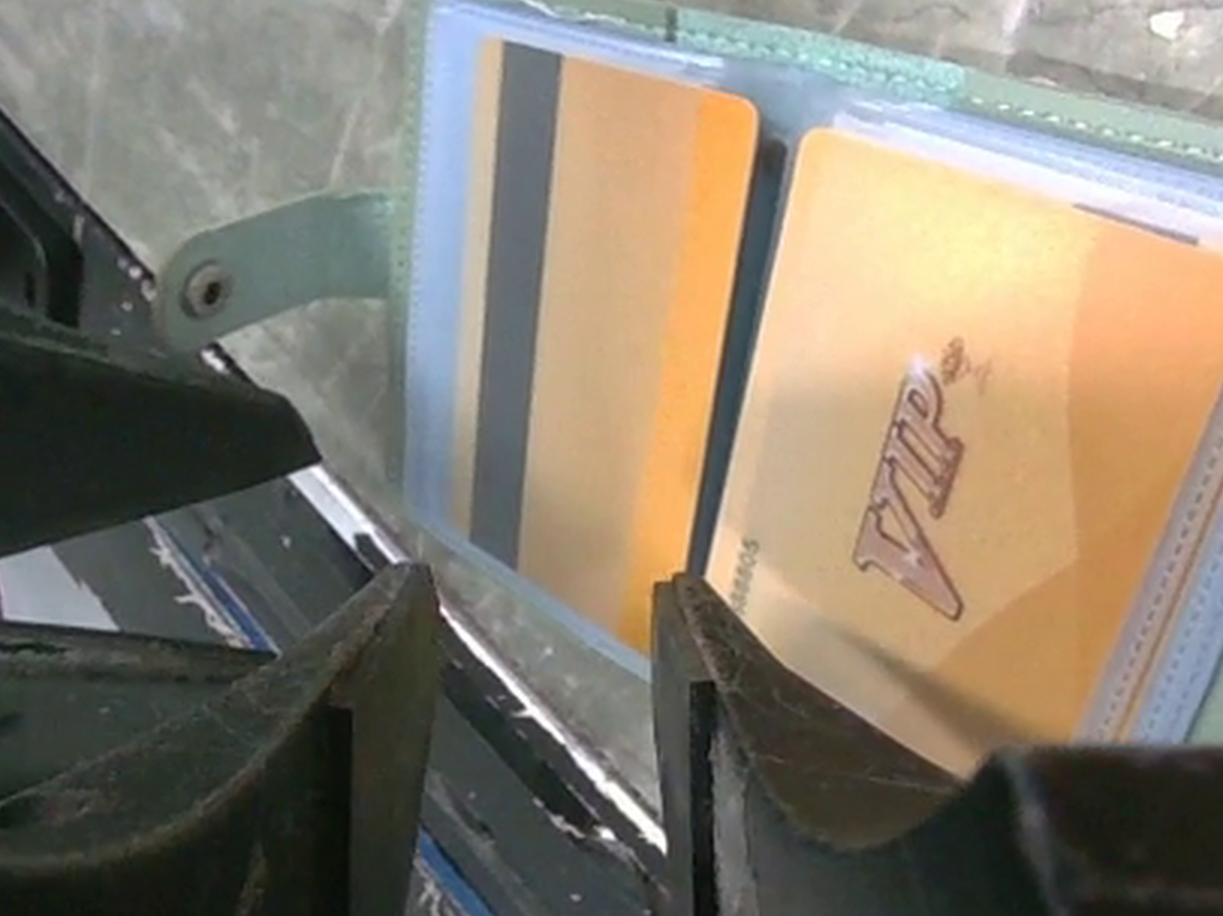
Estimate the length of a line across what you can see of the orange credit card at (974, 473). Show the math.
True span ≈ 5.4 cm
Endpoints: (745, 405), (1163, 530)
Span in the image = sqrt((1163 - 745)^2 + (530 - 405)^2) = 436 px
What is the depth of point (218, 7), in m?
0.249
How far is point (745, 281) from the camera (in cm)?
15.3
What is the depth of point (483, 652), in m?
0.235
